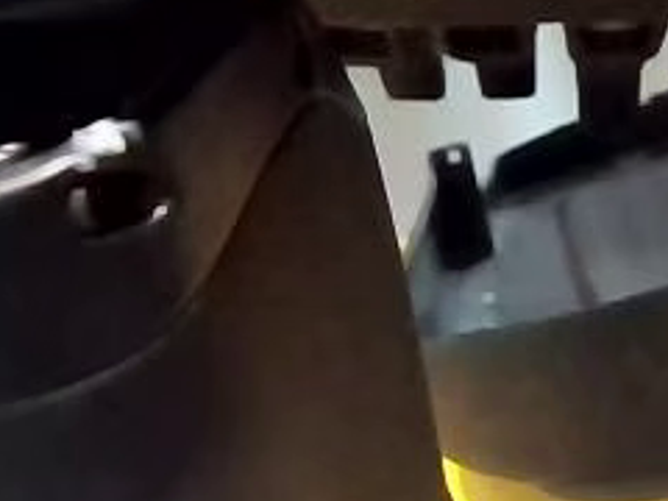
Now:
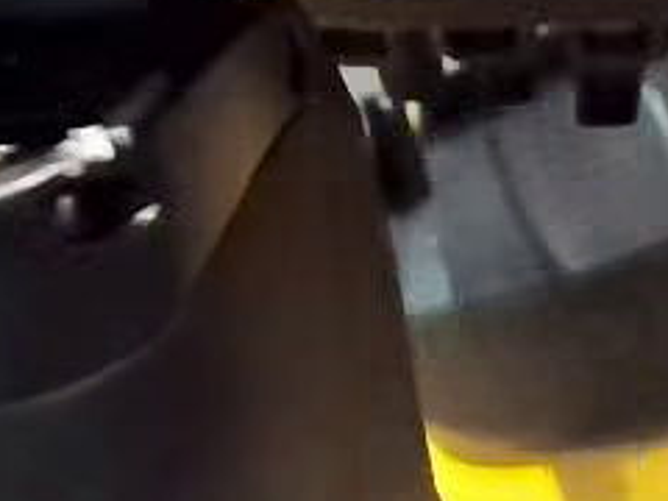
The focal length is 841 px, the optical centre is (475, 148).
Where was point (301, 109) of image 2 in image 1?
on the gripper
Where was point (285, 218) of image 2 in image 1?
on the gripper
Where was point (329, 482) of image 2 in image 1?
on the gripper
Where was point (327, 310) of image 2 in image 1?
on the gripper
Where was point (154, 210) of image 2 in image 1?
on the gripper
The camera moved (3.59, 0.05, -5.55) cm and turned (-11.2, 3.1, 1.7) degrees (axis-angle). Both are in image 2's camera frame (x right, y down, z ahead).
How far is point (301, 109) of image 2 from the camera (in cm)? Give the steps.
In image 1: it moves with the camera, so can't triangulate
Estimated depth ≈ 6.5 cm
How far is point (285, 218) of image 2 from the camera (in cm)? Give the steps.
In image 1: it moves with the camera, so can't triangulate
Estimated depth ≈ 6.2 cm
